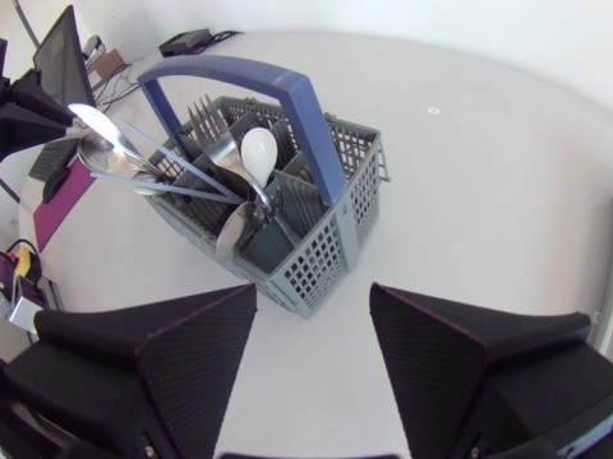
Is the camera more than 56 centimeters away from pixel (277, 355)? Write 1 for yes and 0 for no.
Answer: 0
depth check: the basket at (328, 241) vs pixel (429, 180), which is farther
Answer: pixel (429, 180)
Find the depth of pixel (153, 55).
Answer: roughly 105.1 centimeters
What's the camera's distance to pixel (250, 338)?
Answer: roughly 27.7 centimeters
